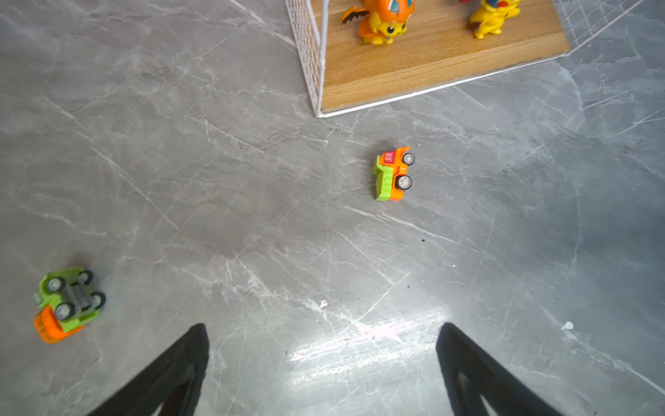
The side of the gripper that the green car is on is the left.
